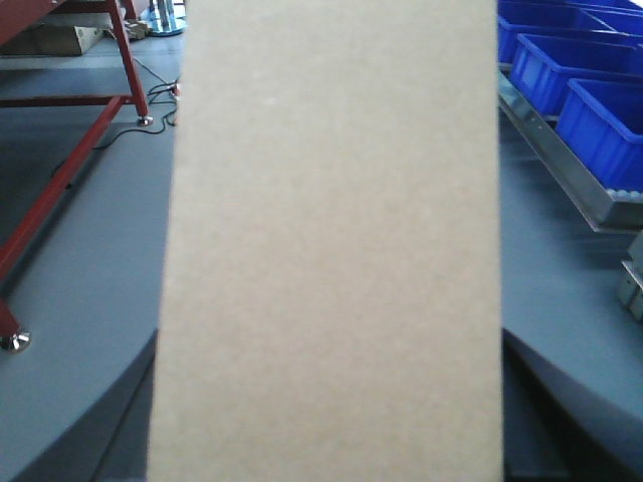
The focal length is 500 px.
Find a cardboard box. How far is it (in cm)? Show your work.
Pixel: (333, 222)
Opposite edges: (168, 241), (499, 241)
Size in the image = 499 − 168 = 331 px
True size ≈ 5.0 cm
Depth = focal length × true size ÷ size in the image = 500 × 5.0 ÷ 331 = 7.6 cm
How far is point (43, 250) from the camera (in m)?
1.176
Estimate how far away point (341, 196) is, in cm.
7.2
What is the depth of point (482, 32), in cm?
8.4
